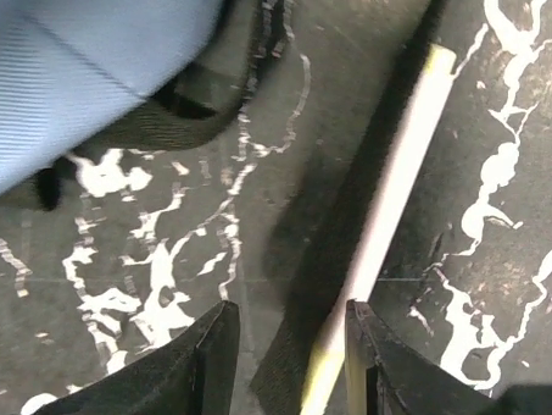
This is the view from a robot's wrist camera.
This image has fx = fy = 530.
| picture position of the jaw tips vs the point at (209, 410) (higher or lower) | higher |
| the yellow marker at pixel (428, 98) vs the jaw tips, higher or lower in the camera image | higher |
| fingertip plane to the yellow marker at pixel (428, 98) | 4 cm |
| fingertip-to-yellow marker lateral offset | 4 cm to the right |
